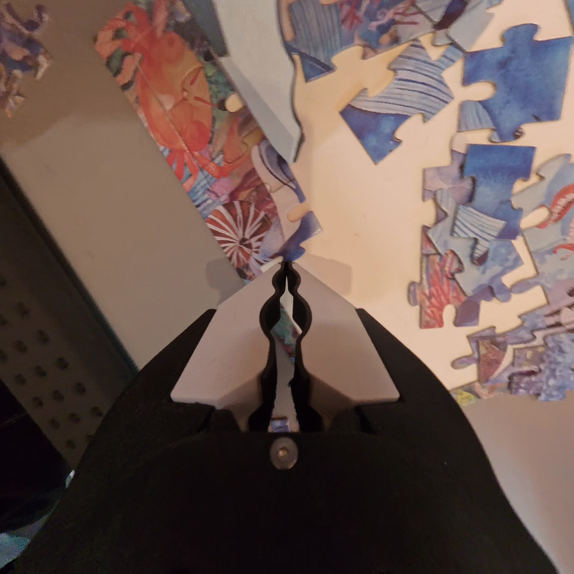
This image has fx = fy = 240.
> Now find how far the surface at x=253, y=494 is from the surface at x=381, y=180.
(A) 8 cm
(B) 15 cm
B
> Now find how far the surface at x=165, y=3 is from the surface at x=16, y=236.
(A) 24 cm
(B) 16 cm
B
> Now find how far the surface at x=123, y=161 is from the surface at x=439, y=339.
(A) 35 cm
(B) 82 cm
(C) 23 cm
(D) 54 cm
C
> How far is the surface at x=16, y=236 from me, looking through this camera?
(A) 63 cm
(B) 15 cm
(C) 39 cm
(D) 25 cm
B
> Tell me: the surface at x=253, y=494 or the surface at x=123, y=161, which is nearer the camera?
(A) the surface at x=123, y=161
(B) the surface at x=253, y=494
B
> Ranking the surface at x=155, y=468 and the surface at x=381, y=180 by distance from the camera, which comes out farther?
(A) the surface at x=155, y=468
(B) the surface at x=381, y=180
B
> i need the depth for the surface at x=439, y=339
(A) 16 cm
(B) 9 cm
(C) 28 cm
A
